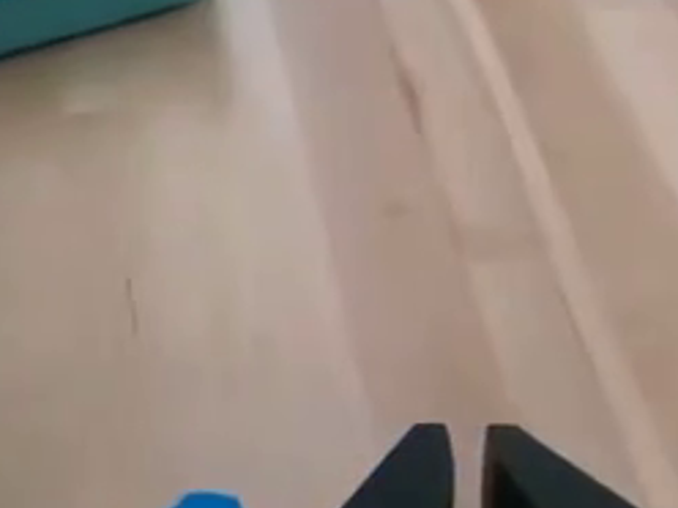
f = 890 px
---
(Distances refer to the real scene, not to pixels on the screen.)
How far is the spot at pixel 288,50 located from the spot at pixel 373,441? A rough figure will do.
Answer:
About 0.19 m
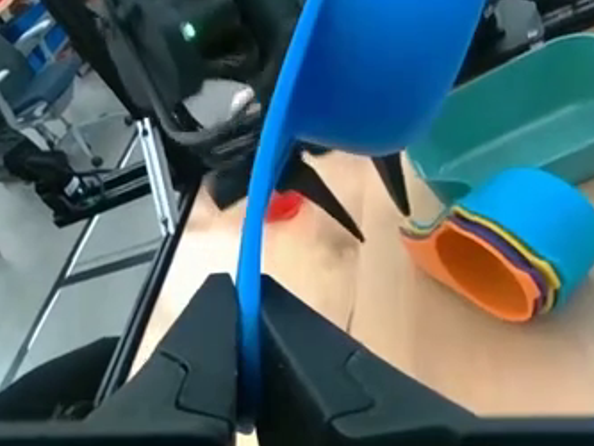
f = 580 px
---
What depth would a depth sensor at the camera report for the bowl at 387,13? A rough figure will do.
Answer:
About 0.12 m
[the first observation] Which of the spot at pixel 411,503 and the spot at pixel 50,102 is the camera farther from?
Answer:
The spot at pixel 50,102
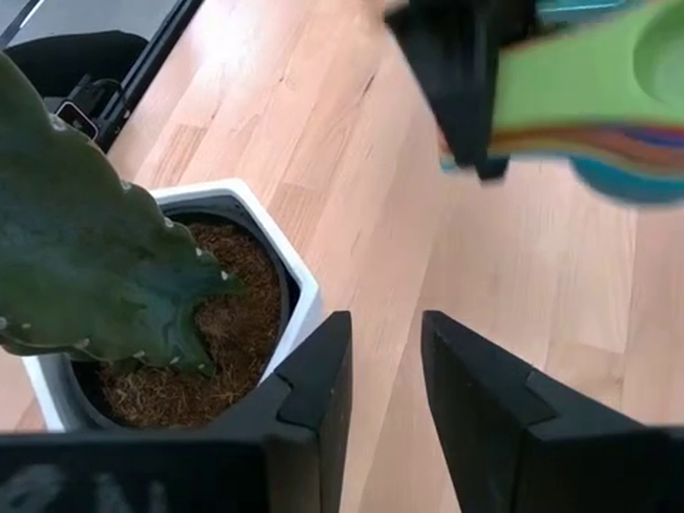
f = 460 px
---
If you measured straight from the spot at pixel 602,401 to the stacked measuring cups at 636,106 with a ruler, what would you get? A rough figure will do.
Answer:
About 0.19 m
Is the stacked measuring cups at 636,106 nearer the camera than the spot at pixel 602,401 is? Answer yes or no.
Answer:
Yes
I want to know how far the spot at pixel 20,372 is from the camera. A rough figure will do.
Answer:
About 0.36 m
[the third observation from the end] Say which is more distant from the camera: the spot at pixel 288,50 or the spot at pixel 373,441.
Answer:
The spot at pixel 288,50
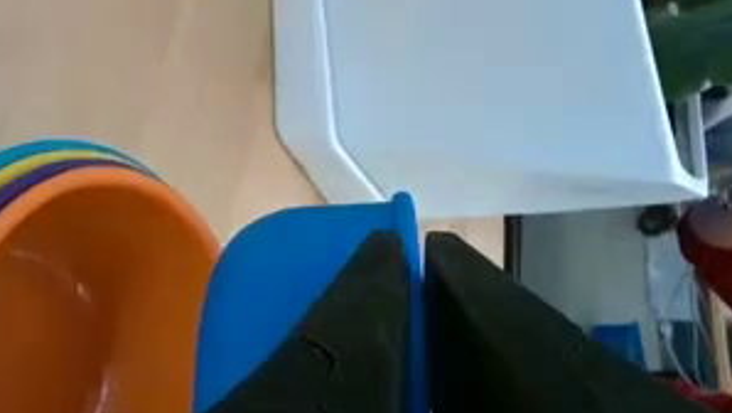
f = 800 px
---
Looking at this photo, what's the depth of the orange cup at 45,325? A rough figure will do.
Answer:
About 0.18 m
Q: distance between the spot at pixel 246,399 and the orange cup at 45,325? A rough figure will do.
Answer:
About 0.14 m
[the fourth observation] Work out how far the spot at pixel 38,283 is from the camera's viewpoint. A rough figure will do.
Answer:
About 0.18 m
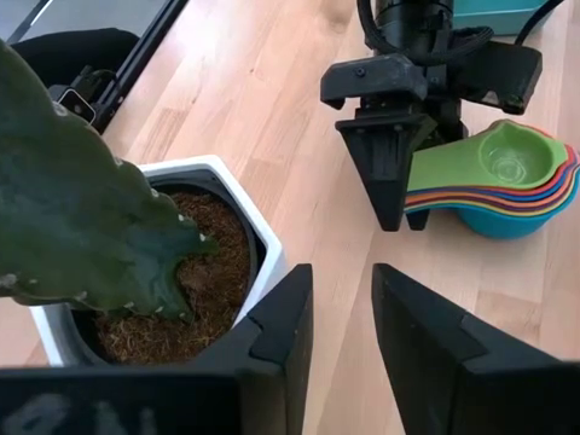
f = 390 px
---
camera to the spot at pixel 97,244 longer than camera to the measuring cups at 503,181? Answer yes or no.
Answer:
No
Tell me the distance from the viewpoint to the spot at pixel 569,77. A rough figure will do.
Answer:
About 0.37 m
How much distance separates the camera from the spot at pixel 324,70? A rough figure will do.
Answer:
About 0.44 m
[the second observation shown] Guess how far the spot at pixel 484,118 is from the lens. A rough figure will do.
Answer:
About 0.51 m
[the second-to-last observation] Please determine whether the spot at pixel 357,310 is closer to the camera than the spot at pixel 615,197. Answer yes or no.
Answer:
Yes
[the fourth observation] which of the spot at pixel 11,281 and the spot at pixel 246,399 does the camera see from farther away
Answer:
The spot at pixel 11,281
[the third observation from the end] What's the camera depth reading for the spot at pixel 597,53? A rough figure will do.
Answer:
About 0.18 m
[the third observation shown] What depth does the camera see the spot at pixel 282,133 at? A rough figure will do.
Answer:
About 0.42 m
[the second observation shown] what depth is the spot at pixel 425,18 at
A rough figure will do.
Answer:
About 0.12 m
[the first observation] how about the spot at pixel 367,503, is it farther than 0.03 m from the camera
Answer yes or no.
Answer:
Yes
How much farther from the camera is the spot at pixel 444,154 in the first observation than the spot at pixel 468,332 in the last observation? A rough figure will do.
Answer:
0.30 m
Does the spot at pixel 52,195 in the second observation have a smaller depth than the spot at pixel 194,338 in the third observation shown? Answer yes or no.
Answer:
No
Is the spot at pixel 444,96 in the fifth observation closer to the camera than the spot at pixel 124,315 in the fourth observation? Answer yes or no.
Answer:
No
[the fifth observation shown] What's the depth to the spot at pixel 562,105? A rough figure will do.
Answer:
About 0.36 m
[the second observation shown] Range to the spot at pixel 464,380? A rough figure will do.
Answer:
About 0.39 m
